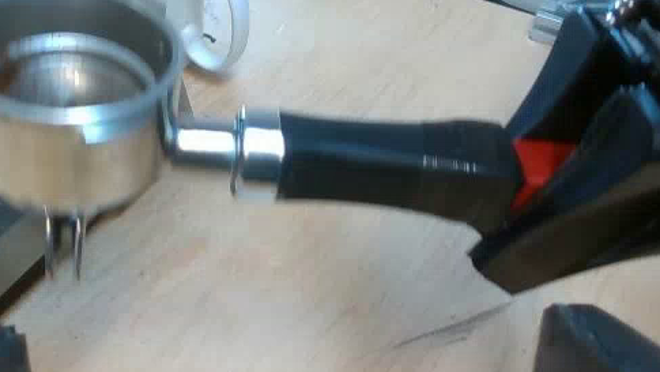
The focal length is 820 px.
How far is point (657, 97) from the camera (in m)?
0.215
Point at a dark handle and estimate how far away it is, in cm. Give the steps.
Pixel: (453, 171)
Endpoints: (282, 169), (522, 179)
Size in the image = √((522 − 282)² + (179 − 169)²) = 240 px
Real size ≈ 6.8 cm
Distance = focal length × real size / size in the image = 820 × 6.8 / 240 = 23.2 cm
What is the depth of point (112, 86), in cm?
24.2
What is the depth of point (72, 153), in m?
0.211
